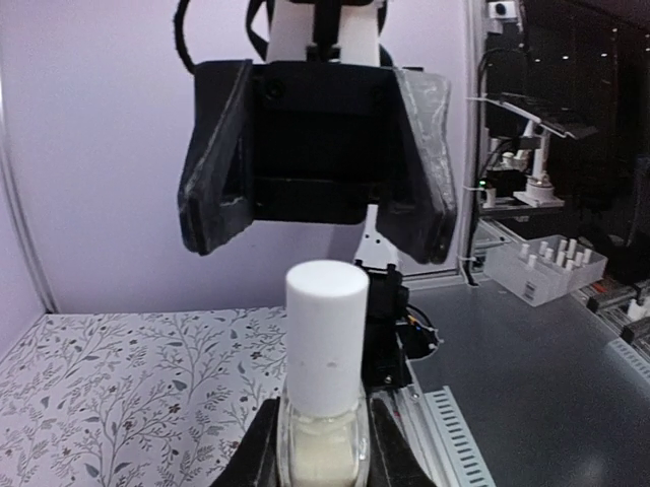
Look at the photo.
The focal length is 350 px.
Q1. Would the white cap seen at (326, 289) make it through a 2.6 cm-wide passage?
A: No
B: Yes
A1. B: Yes

